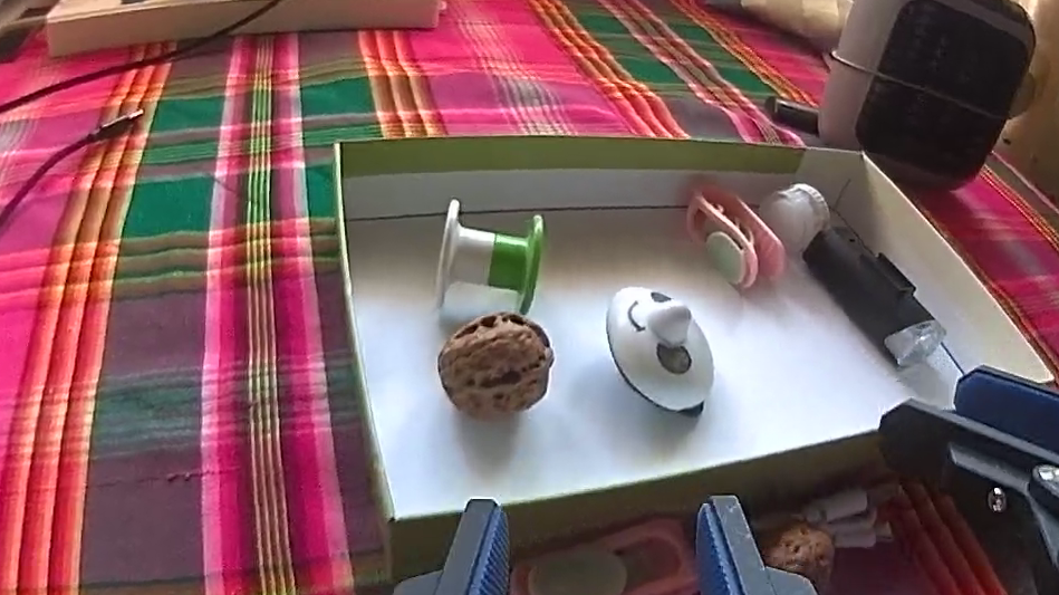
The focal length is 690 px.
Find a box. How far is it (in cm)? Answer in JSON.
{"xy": [800, 396], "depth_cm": 23.3}
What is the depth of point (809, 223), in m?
0.28
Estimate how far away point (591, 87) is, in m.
0.37
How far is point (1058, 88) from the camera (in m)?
0.47
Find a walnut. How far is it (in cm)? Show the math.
Pixel: (497, 362)
Edges: (444, 386), (549, 345)
Apparent size = √((549 − 444)² + (386 − 345)²) = 113 px
Actual size ≈ 3.1 cm
Distance from the camera = focal length × actual size / apparent size = 690 × 3.1 / 113 = 18.9 cm
